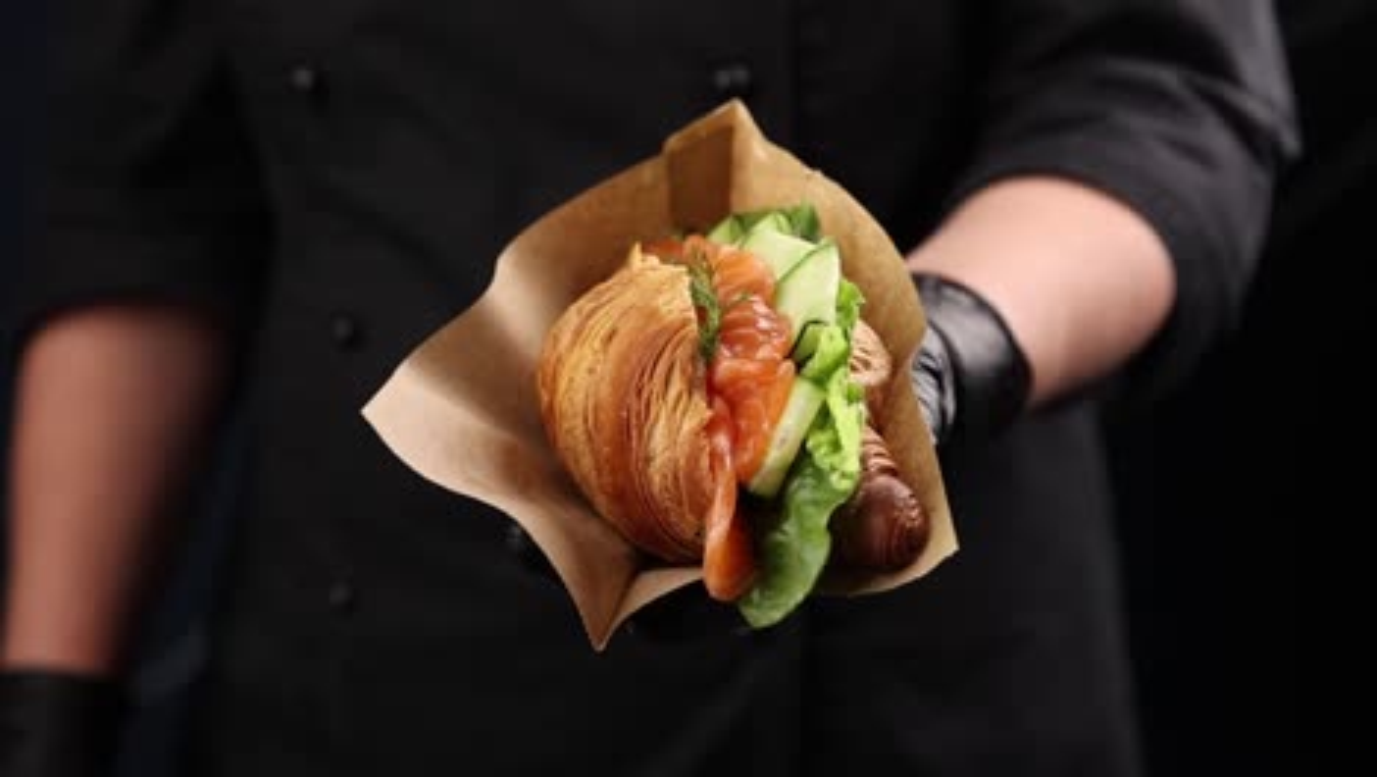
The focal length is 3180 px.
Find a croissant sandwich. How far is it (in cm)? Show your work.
Position in the image: (734, 410)
Edge pixels: (631, 248), (828, 563)
Apparent size = sqrt((828 - 631)**2 + (563 - 248)**2) = 372 px
Actual size ~ 13.2 cm
Distance = focal length * actual size / apparent size = 3180 * 13.2 / 372 = 112.8 cm
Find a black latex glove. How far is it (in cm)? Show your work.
Position in the image: (966, 366)
Edge pixels: (948, 281), (981, 440)
Apparent size = sqrt((981 - 948)**2 + (440 - 281)**2) = 162 px
Actual size ~ 6.6 cm
Distance = focal length * actual size / apparent size = 3180 * 6.6 / 162 = 129.6 cm
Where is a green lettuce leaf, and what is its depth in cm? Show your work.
Position in the image: (807, 507)
Edge pixels: (757, 628), (848, 345)
Apparent size = sqrt((848 - 757)**2 + (628 - 345)**2) = 297 px
Actual size ~ 10.4 cm
Distance = focal length * actual size / apparent size = 3180 * 10.4 / 297 = 111.4 cm
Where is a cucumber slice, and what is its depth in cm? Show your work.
Position in the image: (787, 437)
Edge pixels: (760, 495), (813, 384)
Apparent size = sqrt((813 - 760)**2 + (495 - 384)**2) = 123 px
Actual size ~ 4.3 cm
Distance = focal length * actual size / apparent size = 3180 * 4.3 / 123 = 111.2 cm
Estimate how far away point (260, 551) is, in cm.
165.6
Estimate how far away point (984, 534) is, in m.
1.528
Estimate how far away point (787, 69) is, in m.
1.462
